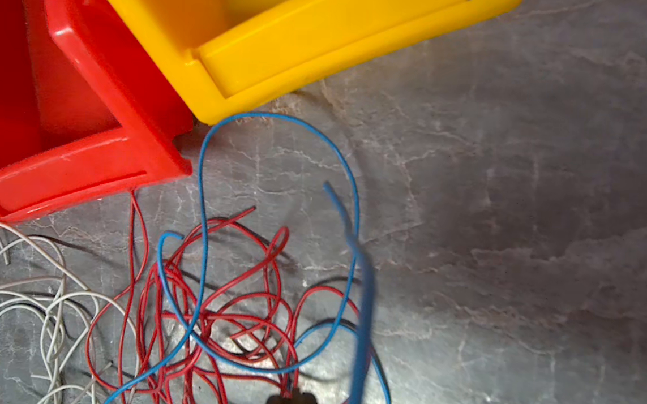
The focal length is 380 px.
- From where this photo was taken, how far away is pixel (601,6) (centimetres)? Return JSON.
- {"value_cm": 14.5}
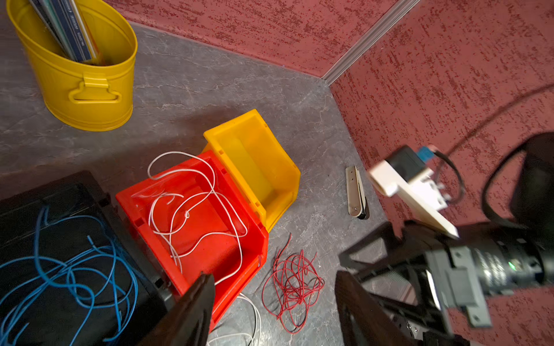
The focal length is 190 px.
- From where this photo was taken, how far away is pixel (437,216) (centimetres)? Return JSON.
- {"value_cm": 19.3}
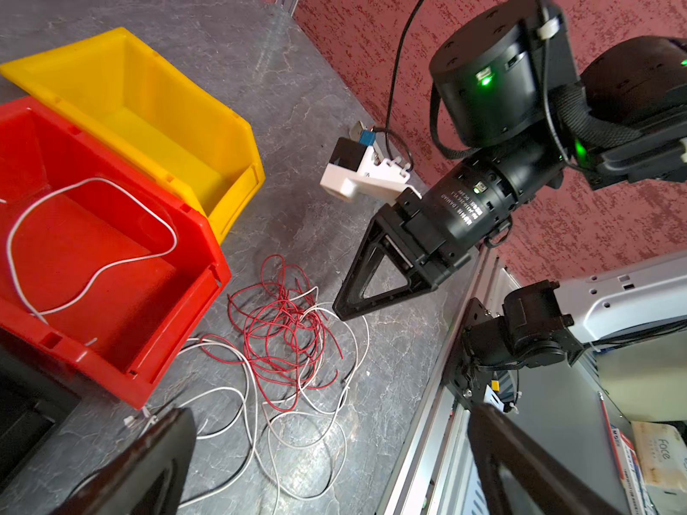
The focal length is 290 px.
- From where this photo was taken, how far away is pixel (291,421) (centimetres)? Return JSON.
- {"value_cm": 27.5}
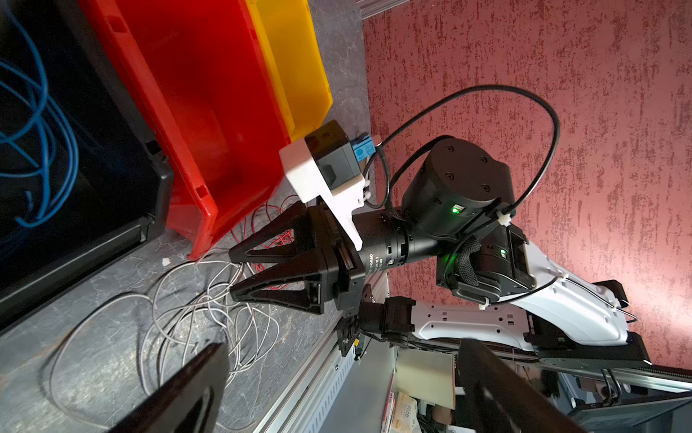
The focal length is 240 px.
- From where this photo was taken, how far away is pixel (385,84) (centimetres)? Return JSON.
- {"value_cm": 77.2}
